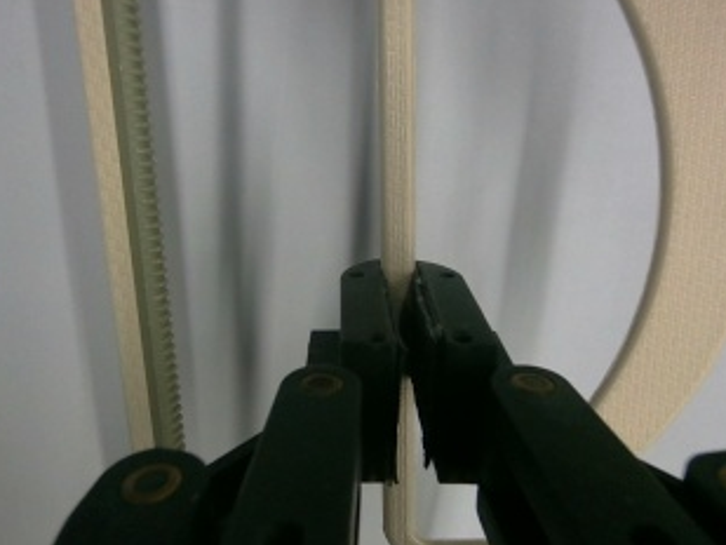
- How far does the camera sit from the point at <118, 292>?
- 0.10 m
- Give a pixel on the toothed bar, and its distance along the optical axis in metres.
- <137, 226>, 0.10 m
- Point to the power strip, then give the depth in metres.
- no power strip in this image
